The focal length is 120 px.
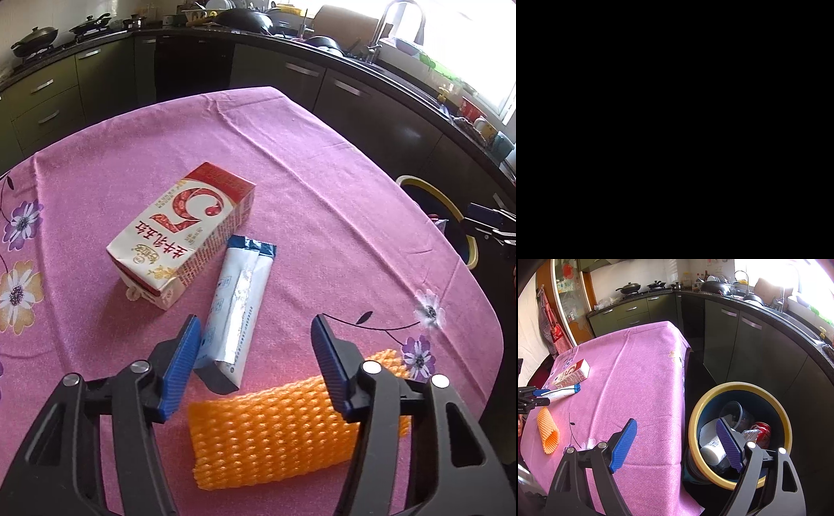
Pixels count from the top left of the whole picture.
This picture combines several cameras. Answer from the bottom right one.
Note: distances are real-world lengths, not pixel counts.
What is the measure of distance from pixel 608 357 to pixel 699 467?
35.4cm

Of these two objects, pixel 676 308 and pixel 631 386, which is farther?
pixel 676 308

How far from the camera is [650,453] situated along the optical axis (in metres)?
0.141

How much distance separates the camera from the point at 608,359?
0.303 meters

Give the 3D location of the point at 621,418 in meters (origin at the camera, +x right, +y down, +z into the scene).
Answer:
(-0.087, 0.047, 0.179)

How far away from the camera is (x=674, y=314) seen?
1515 millimetres

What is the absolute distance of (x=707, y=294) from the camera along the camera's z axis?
64.8cm

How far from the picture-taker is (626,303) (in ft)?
4.078

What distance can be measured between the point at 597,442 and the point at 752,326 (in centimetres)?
64.8

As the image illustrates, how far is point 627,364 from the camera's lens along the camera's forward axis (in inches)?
10.75

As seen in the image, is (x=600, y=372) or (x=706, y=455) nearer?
(x=706, y=455)

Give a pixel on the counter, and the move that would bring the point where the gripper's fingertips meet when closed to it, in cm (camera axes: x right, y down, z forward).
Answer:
(666, 291), offset (-11.7, -135.7, 111.9)

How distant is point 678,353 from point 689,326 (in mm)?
1141

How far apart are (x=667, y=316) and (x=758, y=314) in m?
1.453

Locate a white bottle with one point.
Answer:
(712, 451)

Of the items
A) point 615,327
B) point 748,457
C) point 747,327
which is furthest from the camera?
point 615,327

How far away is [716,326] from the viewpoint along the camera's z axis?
729 mm

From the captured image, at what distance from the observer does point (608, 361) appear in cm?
29.9

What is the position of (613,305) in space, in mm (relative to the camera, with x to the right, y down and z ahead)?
(-834, -1134, 1188)
